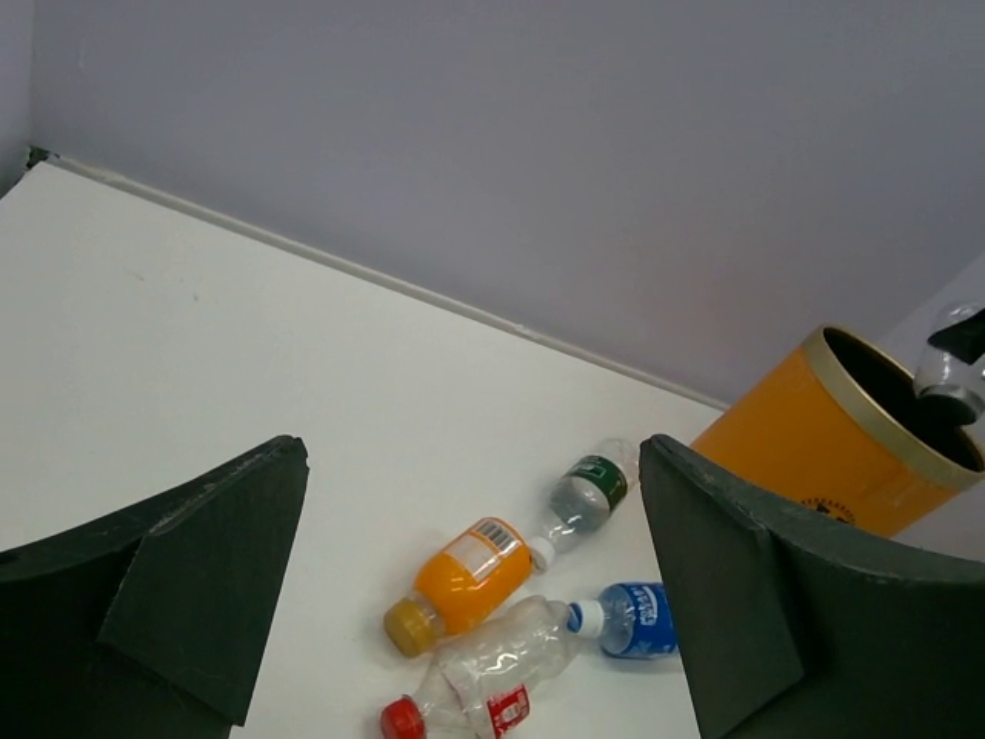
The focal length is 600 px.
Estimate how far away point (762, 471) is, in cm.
65.5
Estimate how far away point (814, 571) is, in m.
0.072
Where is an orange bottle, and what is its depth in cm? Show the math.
Position in the image: (467, 581)
Edge pixels: (396, 645), (518, 533)
Span in pixels = √((518 - 396)² + (645 - 533)²) = 166 px
Actual span ≈ 12.3 cm
Depth = focal length × actual span / span in pixels = 600 × 12.3 / 166 = 44.5 cm
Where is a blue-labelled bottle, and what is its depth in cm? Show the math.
Position in the image: (631, 624)
Edge pixels: (622, 584), (622, 658)
Span in pixels = 658 - 584 = 74 px
Actual span ≈ 6.1 cm
Depth = focal length × actual span / span in pixels = 600 × 6.1 / 74 = 49.5 cm
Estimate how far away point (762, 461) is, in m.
0.655
